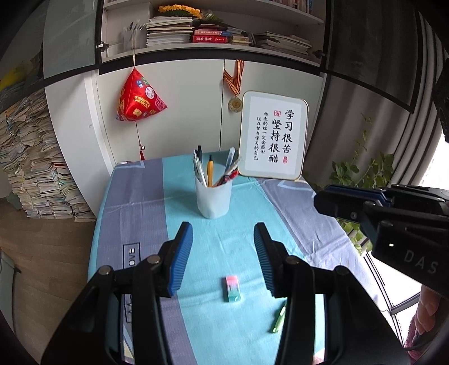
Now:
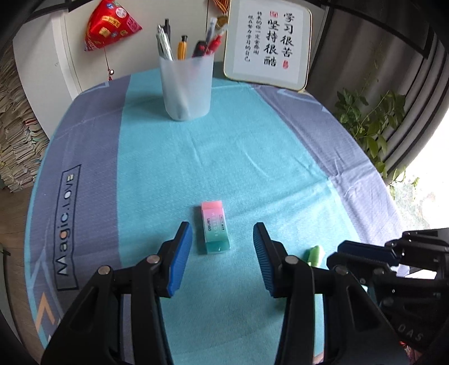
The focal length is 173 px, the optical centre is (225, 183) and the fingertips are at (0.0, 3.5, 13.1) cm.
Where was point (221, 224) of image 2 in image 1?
[236, 288]
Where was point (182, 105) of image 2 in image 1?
[211, 210]
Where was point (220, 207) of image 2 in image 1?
[236, 278]
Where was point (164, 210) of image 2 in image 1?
[204, 279]
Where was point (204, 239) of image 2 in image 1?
[227, 295]
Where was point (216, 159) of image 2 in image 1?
[234, 249]
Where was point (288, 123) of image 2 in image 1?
[282, 217]
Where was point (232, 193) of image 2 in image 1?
[242, 270]
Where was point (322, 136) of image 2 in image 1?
[307, 223]
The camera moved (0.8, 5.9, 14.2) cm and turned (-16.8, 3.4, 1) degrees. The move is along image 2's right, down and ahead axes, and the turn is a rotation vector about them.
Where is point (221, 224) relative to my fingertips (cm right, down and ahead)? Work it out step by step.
In image 1: (236, 288)
Lens distortion: too large to triangulate
Estimated depth ≈ 14.6 cm
Right of the camera ≈ -0.4 cm
Down from the camera ≈ 3.6 cm
From the fingertips = (right, down, depth) − fingertips = (-0.4, 3.6, 14.6) − (0.0, 3.5, 13.1) = (-0.4, 0.1, 1.5) cm
Between the fingers? maybe
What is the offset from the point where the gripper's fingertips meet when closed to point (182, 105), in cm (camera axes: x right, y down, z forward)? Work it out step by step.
In image 1: (211, 210)
Lens distortion: too large to triangulate
Estimated depth ≈ 21.3 cm
Right of the camera ≈ -5.9 cm
Down from the camera ≈ -10.6 cm
From the fingertips = (right, down, depth) − fingertips = (-5.9, -10.6, 21.3) − (0.0, 3.5, 13.1) = (-5.9, -14.1, 8.2) cm
Between the fingers? no
